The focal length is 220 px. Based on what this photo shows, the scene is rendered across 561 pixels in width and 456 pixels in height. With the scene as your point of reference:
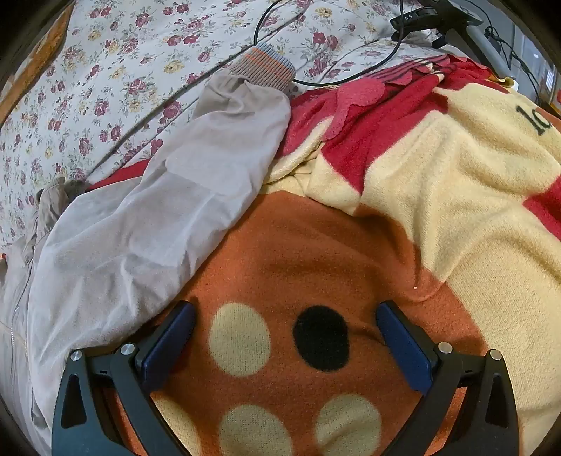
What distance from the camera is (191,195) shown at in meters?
0.135

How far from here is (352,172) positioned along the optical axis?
129 mm

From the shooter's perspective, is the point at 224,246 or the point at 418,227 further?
the point at 224,246

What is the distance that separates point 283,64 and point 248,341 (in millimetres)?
247

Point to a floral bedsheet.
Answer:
(105, 70)

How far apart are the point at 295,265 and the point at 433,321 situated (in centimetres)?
8.2

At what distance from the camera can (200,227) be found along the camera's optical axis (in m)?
0.120

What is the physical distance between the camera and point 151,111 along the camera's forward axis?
0.641 feet

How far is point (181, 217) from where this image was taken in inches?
4.87

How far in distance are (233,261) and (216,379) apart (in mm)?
66

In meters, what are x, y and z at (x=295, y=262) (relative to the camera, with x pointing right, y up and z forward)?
(0.006, -0.012, 0.118)

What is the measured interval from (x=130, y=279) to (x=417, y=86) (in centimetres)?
22.3

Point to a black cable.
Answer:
(361, 73)

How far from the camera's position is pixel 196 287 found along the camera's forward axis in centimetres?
11.1

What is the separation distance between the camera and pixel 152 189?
0.139m

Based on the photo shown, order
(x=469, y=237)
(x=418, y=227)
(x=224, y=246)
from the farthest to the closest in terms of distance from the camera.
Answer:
(x=224, y=246), (x=418, y=227), (x=469, y=237)

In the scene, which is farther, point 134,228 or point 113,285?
point 134,228

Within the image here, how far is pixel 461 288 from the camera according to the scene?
0.267 feet

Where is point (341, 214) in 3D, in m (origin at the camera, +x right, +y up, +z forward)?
(0.038, 0.017, 0.140)
